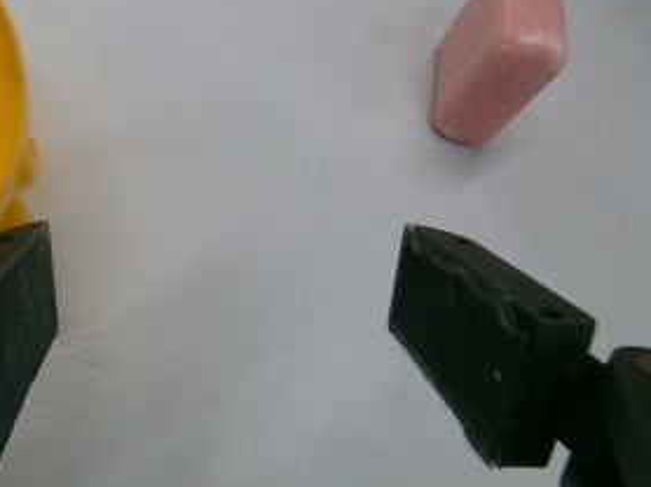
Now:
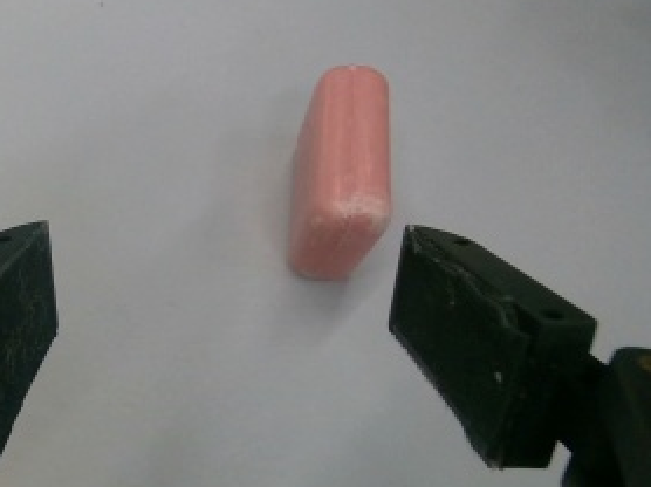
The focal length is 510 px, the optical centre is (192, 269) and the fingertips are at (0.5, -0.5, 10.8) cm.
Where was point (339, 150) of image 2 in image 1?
[523, 0]
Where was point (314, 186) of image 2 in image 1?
[493, 26]
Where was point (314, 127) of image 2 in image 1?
out of view
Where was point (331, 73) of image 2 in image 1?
out of view
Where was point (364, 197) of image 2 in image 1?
[548, 33]
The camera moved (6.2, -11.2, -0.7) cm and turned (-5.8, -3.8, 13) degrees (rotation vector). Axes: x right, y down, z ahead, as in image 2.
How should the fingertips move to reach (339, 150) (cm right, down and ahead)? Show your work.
In image 1: (523, 0)
Lens distortion: small
Without the rotation = (523, 0) rotated by (5.8, 3.8, -13) degrees = (514, -166)
Parallax in y = -166 - 150 = -316 px
Pixels from centre = -166 - 269 = -435 px
Depth = (focal length × move down - pixels from centre × move ahead) / parallax = (510 × (-11.2) - (-435) × (-0.7)) / (-316) = (-5712 - 304.5) / (-316) = -6016.5 / (-316) = 19.0 cm
Right of the camera = (x - centre x) × depth / focal length = (339 - 192) × 19.0 / 510 = 5.5 cm
Down from the camera = (y - centre y) × depth / focal length = (150 - 269) × 19.0 / 510 = -4.4 cm
Offset = (right, down, depth) - fingertips = (5.5, -4.4, 19.0) - (0.5, -0.5, 10.8) = (5.0, -3.9, 8.2) cm
Would closing now pinch that exact spot? no
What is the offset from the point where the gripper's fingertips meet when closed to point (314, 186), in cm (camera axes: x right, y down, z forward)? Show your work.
In image 1: (493, 26)
Lens distortion: small
Without the rotation = (493, 26) rotated by (5.8, 3.8, -13) degrees = (485, -126)
Parallax in y = -126 - 186 = -312 px
Pixels from centre = -126 - 269 = -395 px
Depth = (focal length × move down - pixels from centre × move ahead) / parallax = (510 × (-11.2) - (-395) × (-0.7)) / (-312) = (-5712 - 276.5) / (-312) = -5988.5 / (-312) = 19.2 cm
Right of the camera = (x - centre x) × depth / focal length = (314 - 192) × 19.2 / 510 = 4.6 cm
Down from the camera = (y - centre y) × depth / focal length = (186 - 269) × 19.2 / 510 = -3.1 cm
Offset = (right, down, depth) - fingertips = (4.6, -3.1, 19.2) - (0.5, -0.5, 10.8) = (4.1, -2.6, 8.4) cm
Would closing now pinch that exact spot? no
